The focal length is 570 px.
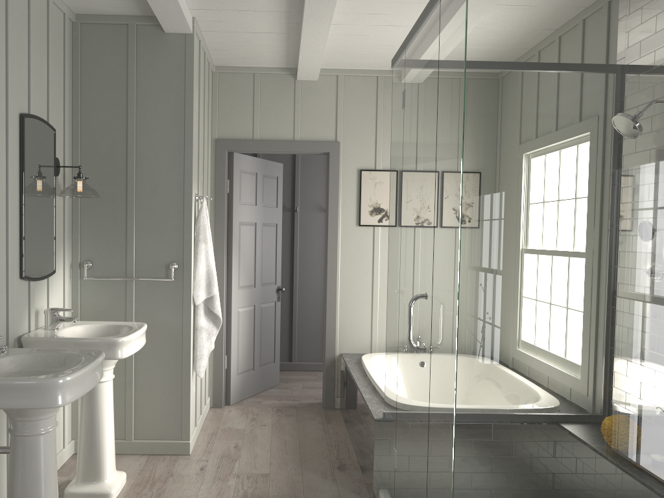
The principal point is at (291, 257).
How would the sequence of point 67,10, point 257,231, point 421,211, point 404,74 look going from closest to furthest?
point 421,211
point 404,74
point 67,10
point 257,231

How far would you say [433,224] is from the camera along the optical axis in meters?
2.14

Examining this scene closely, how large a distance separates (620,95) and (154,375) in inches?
117

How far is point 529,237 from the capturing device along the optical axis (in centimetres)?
183

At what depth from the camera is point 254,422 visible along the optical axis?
437 cm

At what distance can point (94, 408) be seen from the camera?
3076 millimetres

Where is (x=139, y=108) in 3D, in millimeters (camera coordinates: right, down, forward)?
(-963, -942, 3616)

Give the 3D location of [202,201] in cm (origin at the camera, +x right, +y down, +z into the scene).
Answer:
(-59, -37, 380)

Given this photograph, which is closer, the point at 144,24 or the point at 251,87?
the point at 144,24

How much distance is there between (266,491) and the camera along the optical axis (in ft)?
10.5

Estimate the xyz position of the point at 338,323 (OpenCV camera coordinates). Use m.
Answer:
(0.38, 0.54, 4.72)

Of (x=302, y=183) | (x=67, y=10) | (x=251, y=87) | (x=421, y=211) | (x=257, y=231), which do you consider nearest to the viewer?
(x=421, y=211)

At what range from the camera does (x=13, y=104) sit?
2.81 meters

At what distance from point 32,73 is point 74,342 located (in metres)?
1.41

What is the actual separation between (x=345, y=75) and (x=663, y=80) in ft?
10.1

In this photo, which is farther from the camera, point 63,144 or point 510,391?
point 63,144

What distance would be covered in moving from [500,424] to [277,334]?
3671 mm

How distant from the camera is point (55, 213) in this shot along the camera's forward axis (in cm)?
330

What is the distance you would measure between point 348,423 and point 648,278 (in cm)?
270

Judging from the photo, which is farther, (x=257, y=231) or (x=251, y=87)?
(x=257, y=231)

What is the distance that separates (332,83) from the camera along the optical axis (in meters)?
4.65

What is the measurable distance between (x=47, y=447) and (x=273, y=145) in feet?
9.80

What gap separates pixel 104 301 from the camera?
12.0 feet
